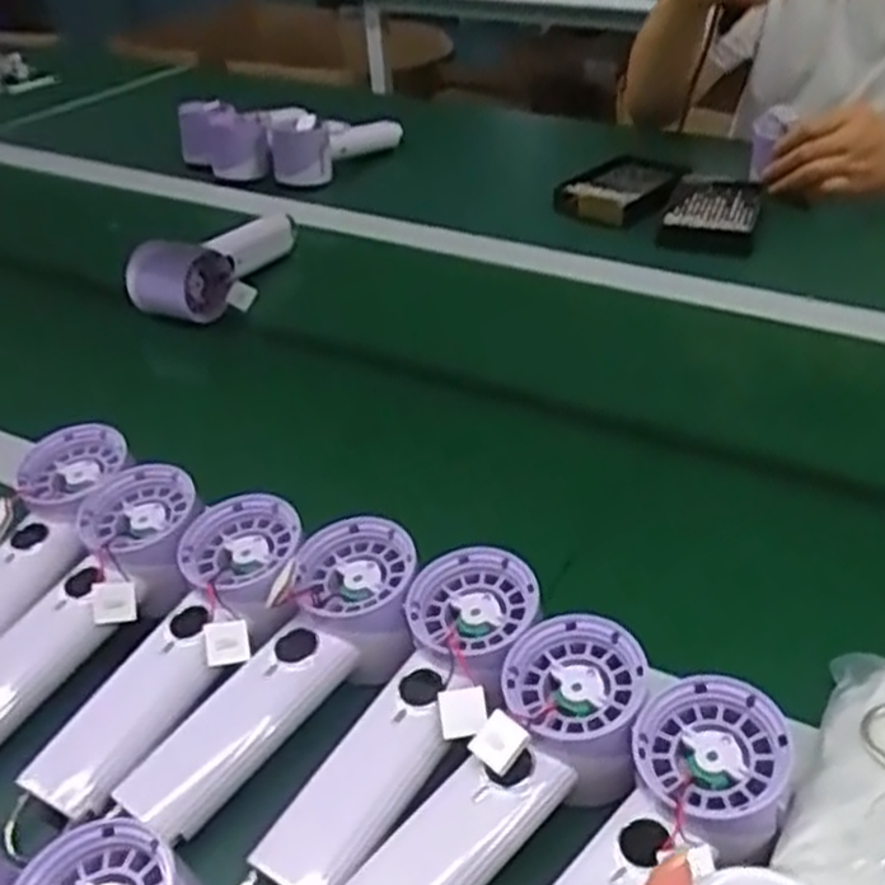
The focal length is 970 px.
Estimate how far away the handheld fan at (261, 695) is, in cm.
46.4
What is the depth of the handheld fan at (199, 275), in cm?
84.5
